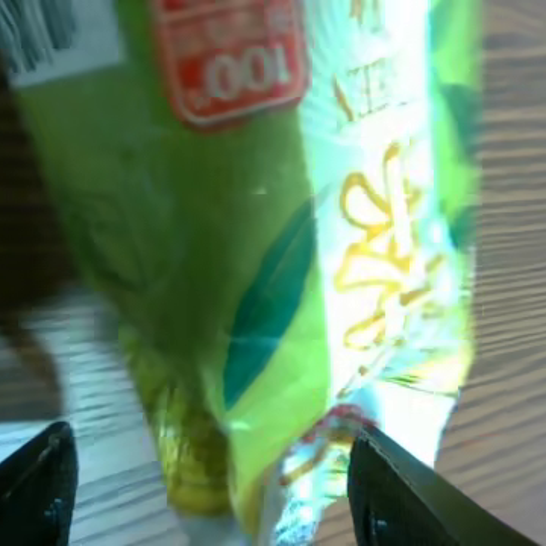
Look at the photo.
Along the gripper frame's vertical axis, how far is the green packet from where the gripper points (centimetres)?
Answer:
up by 6.3
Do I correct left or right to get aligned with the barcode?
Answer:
left
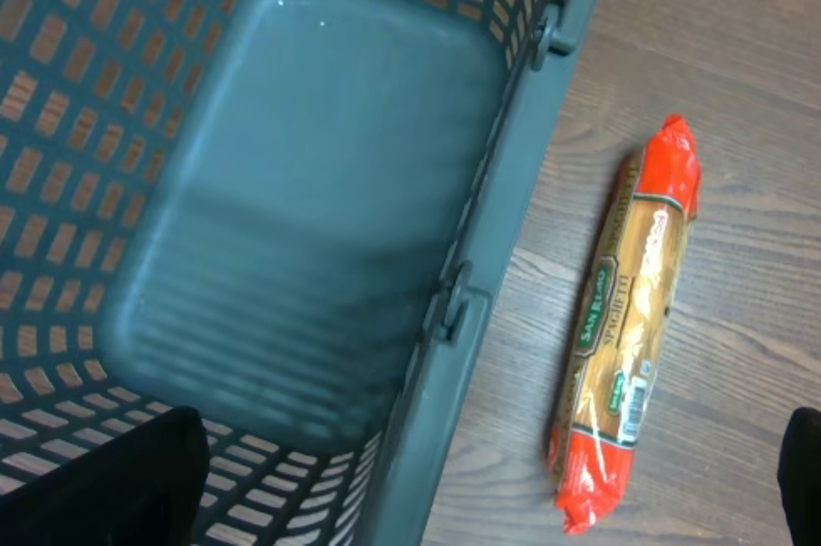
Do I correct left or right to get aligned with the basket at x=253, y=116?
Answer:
left
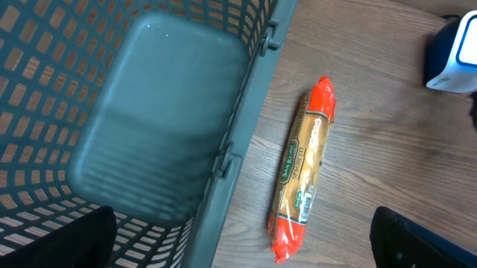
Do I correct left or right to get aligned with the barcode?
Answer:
right
